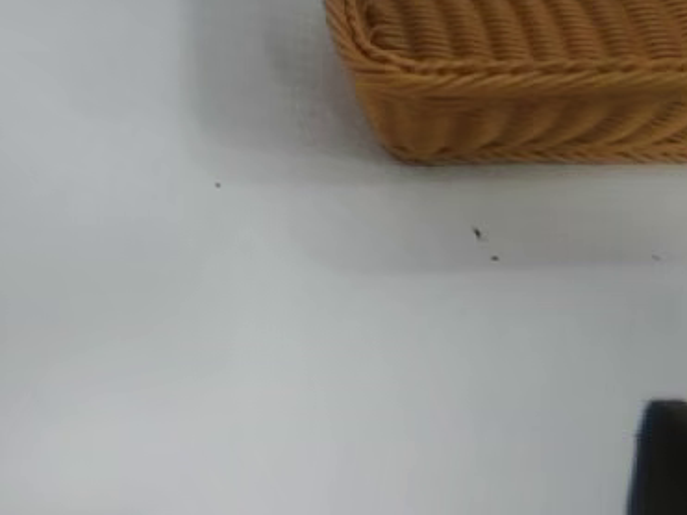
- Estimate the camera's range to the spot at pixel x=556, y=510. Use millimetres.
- Estimated at 341 millimetres.
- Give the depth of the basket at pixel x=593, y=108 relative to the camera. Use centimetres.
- 38.6 centimetres from the camera.
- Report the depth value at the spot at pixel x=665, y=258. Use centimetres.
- 41.5 centimetres, roughly.
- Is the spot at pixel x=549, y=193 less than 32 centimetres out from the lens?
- No.
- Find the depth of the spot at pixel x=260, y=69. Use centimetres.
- 46.7 centimetres from the camera.
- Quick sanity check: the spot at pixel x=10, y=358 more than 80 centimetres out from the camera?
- No.
